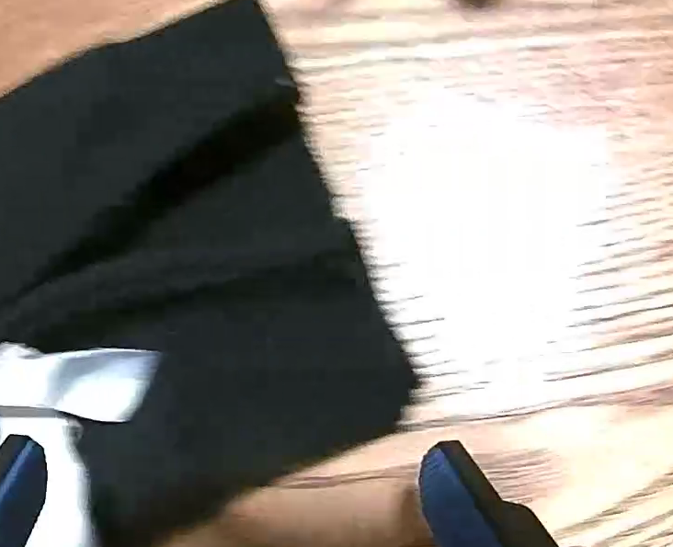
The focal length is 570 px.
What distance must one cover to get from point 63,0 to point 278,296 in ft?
0.609

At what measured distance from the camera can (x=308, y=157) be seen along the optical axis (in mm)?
200

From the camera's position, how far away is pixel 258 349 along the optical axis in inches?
7.27

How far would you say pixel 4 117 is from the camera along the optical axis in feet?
0.694

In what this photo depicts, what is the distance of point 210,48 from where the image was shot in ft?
0.687

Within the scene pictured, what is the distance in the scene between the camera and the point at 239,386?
0.183m

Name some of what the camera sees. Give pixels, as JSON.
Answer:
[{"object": "white label", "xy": [63, 382]}]

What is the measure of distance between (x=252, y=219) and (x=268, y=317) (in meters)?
0.035

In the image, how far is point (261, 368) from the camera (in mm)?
184

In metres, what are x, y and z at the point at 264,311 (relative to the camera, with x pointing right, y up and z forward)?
(-0.024, -0.013, 0.187)

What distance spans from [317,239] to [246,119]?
5.3 centimetres

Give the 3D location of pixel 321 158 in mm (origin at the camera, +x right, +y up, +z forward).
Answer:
(-5, 41, 203)

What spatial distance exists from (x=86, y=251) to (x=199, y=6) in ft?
0.380

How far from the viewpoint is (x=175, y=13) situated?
8.65 inches

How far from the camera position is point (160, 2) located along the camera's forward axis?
0.222 metres
